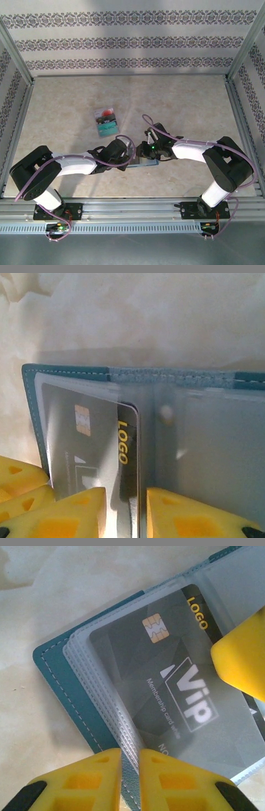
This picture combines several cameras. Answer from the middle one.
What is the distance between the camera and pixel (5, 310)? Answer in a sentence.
The estimated depth of pixel (5, 310) from the camera is 13.9 cm.
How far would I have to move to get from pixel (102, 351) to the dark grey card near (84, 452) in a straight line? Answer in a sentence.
Measured point to point, pixel (102, 351) and the dark grey card near (84, 452) are 4.1 cm apart.
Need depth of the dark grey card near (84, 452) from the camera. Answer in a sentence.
The range from the camera to the dark grey card near (84, 452) is 10.0 cm.
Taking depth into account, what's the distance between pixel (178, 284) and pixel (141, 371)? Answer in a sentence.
As the crow flies, pixel (178, 284) to pixel (141, 371) is 3.1 cm.
